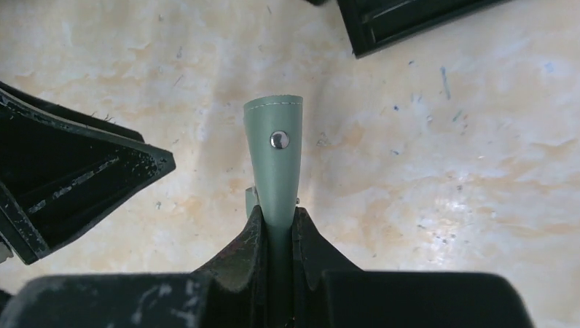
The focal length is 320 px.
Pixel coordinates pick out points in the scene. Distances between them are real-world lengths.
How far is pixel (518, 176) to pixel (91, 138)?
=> approximately 272 mm
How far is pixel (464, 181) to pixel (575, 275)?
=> approximately 99 mm
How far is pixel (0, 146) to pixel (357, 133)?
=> approximately 212 mm
